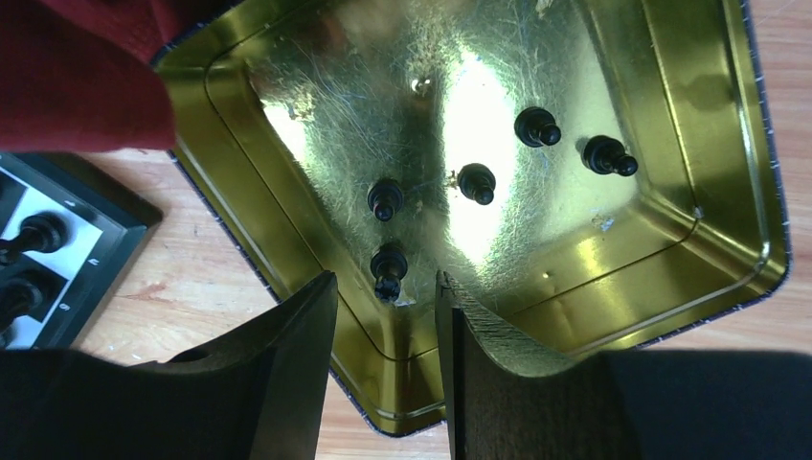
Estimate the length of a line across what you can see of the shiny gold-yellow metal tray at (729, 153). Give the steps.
True size ≈ 17.7 cm
Opposite edges: (229, 236), (772, 130)
Size in the image = √((772 − 229)² + (236 − 130)²) = 553 px
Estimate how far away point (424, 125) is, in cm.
17.5
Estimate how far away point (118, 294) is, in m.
0.210
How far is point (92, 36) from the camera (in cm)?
7.0
